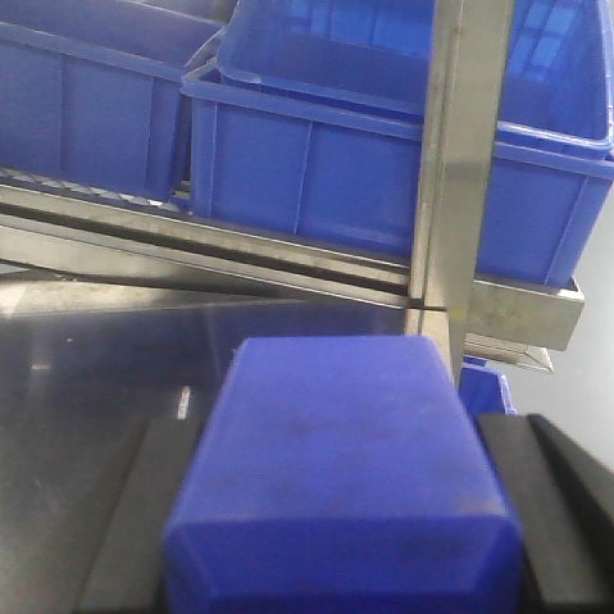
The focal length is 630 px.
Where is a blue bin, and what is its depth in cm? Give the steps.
Position in the image: (342, 487)
Endpoints: (186, 476), (494, 476)
Size in pixels = 494 − 186 = 308 px
Real size ≈ 4.0 cm
Depth = focal length × real size ÷ size in pixels = 630 × 4.0 ÷ 308 = 8.2 cm
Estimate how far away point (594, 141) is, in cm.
68.0
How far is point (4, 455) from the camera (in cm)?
45.2
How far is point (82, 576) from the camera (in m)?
0.076
